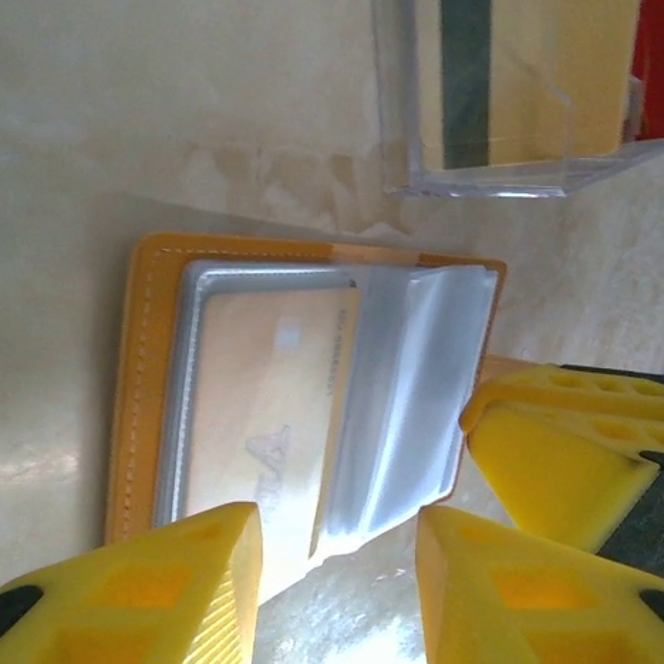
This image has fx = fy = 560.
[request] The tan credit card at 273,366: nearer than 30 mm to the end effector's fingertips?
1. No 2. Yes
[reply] 1
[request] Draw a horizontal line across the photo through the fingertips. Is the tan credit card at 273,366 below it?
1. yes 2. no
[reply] 2
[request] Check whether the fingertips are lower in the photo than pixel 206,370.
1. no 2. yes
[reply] 2
